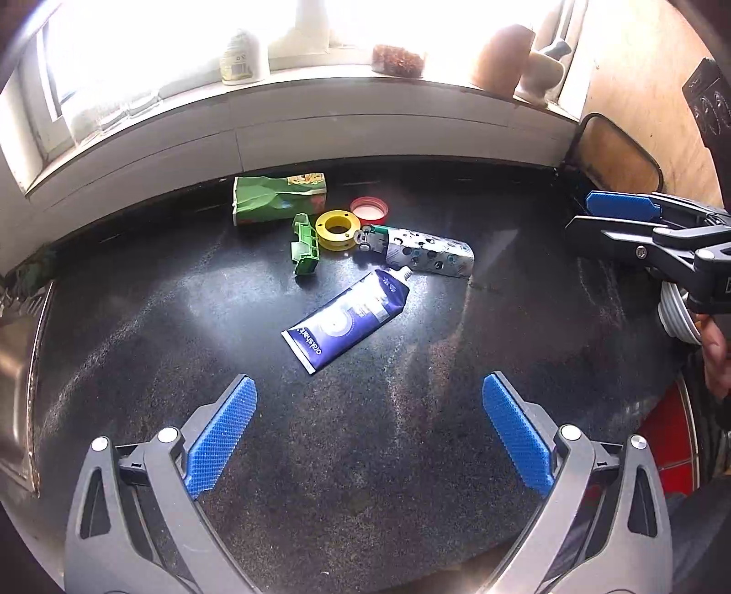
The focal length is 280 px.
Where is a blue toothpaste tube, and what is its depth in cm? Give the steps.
Position in the image: (347, 322)
Edge pixels: (295, 355), (409, 277)
Span in pixels = sqrt((409 - 295)**2 + (355 - 277)**2) = 138 px
Physical span ~ 14.4 cm
Distance = focal length * physical span / span in pixels = 280 * 14.4 / 138 = 29.2 cm
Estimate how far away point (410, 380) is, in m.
0.261
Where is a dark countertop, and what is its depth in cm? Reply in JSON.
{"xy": [183, 347], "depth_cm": 25.5}
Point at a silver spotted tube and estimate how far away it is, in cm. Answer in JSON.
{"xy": [423, 258], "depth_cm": 32.5}
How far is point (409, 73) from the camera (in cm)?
29.3
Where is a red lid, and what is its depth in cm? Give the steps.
Position in the image: (369, 209)
Edge pixels: (351, 210), (388, 210)
Span in pixels = 388 - 351 = 37 px
Physical span ~ 5.1 cm
Distance = focal length * physical span / span in pixels = 280 * 5.1 / 37 = 38.6 cm
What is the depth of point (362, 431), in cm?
23.2
